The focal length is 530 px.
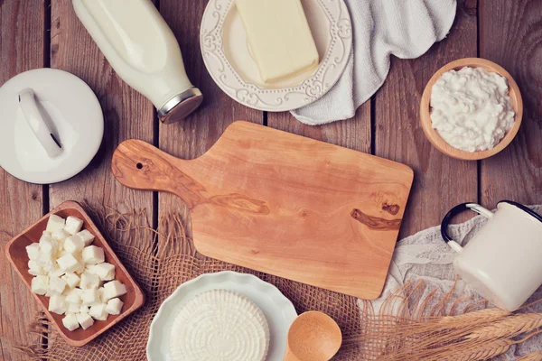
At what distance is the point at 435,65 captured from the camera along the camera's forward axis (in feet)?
3.30

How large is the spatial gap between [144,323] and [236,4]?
587mm

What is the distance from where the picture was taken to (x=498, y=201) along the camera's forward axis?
99 cm

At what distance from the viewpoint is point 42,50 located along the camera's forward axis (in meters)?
1.01

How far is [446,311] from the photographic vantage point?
0.96 metres

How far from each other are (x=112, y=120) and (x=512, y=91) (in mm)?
712

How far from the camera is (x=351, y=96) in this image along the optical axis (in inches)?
38.0

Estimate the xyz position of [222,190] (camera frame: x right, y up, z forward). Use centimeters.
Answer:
(-9, -2, 97)

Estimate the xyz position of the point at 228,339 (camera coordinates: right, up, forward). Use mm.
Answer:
(-70, -267, 897)

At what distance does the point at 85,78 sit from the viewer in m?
1.00

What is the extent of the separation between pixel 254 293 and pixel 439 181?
40 cm

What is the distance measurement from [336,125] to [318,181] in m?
0.11

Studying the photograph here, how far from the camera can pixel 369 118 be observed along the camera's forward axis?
3.28 feet

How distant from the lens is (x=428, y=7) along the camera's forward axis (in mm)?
984

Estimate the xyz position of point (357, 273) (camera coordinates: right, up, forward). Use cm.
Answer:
(15, -17, 96)

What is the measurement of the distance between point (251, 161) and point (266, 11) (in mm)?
264

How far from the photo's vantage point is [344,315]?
957 mm

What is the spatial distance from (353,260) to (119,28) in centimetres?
56
